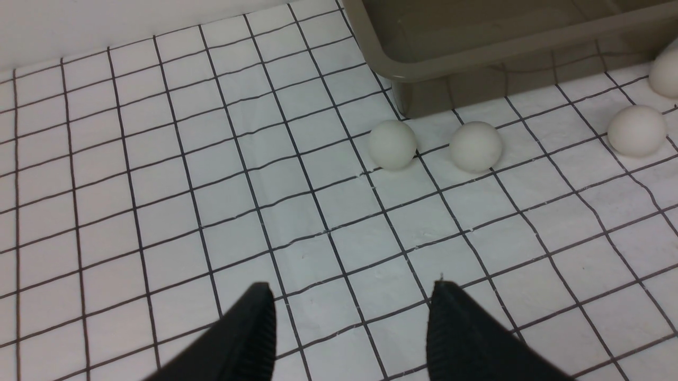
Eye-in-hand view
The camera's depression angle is 58°.
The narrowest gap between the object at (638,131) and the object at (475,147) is 9.4 cm.
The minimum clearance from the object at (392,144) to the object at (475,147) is 2.7 cm.
